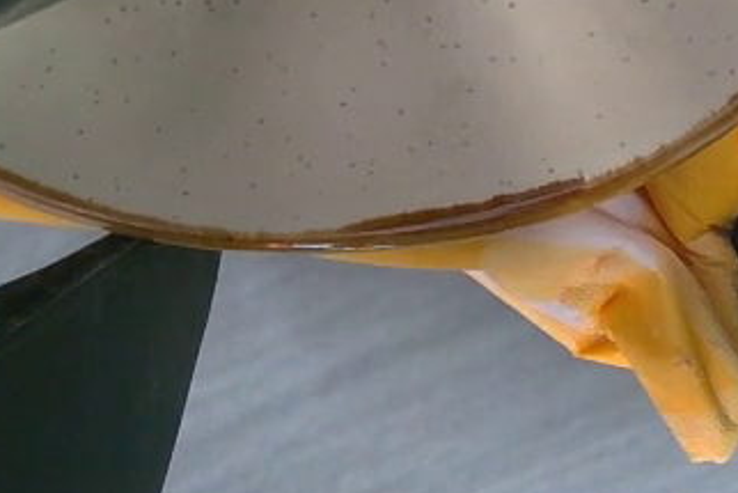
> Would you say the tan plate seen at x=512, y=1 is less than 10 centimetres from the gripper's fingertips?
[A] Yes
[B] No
[A] Yes
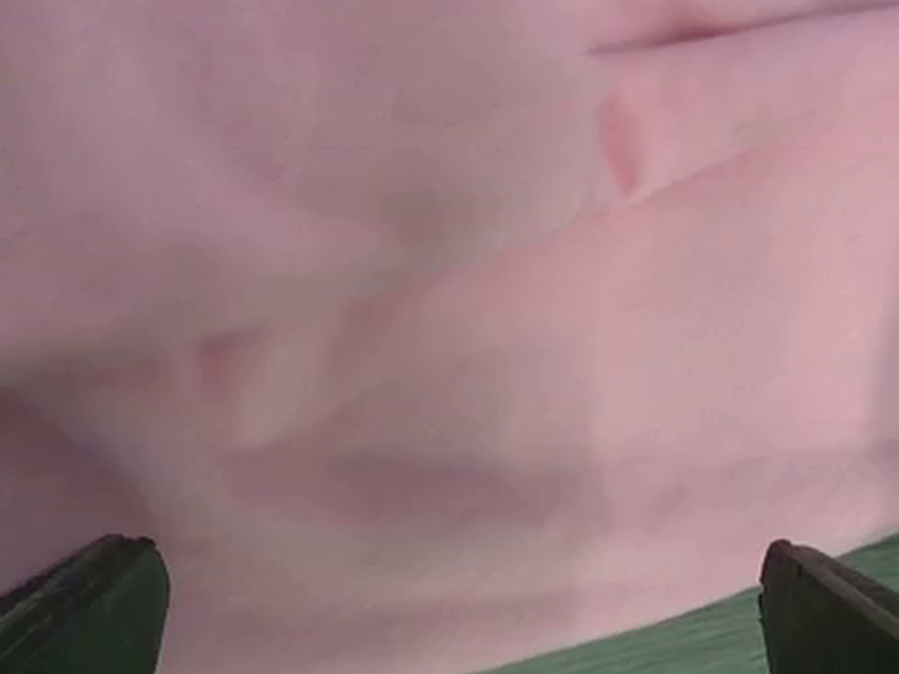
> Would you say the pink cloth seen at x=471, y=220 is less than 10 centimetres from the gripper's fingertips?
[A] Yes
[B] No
[A] Yes
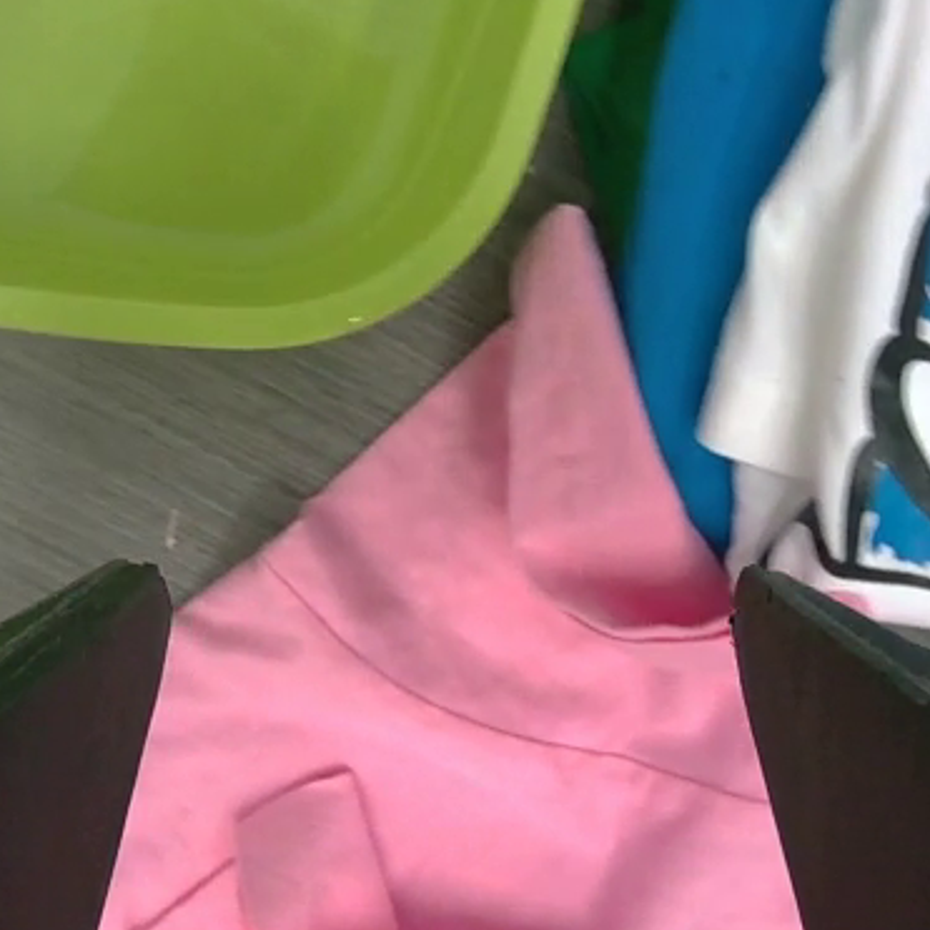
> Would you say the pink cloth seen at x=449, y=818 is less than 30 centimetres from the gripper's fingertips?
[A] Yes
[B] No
[A] Yes
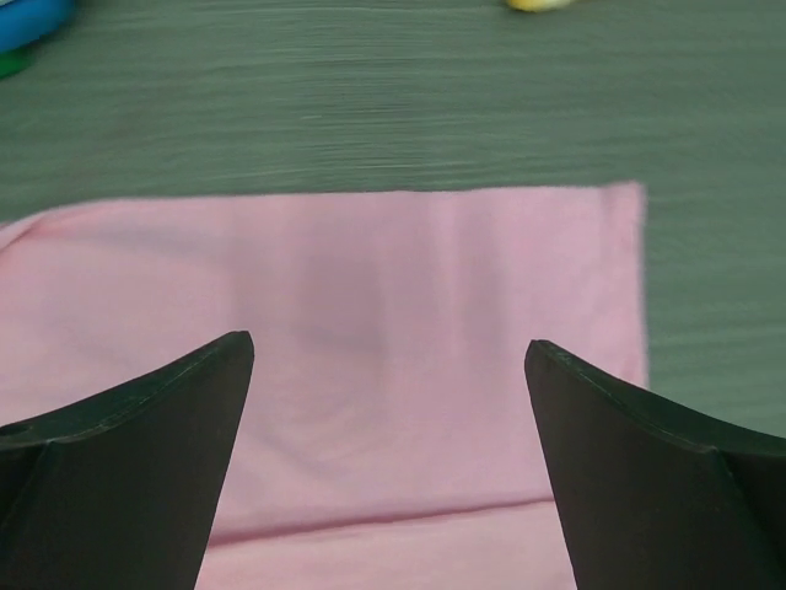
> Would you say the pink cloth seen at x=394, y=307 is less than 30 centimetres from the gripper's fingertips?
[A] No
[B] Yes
[B] Yes
